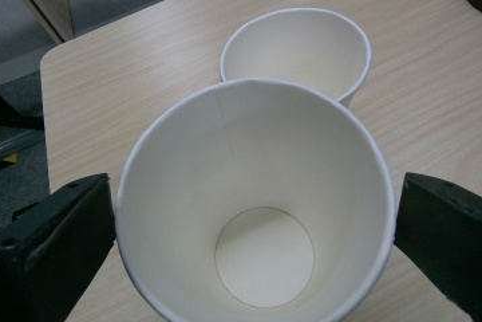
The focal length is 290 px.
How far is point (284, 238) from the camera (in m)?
0.18
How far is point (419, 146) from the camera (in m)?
0.20
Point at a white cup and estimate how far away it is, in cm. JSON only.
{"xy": [256, 213], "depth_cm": 18.6}
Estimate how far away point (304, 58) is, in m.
0.18
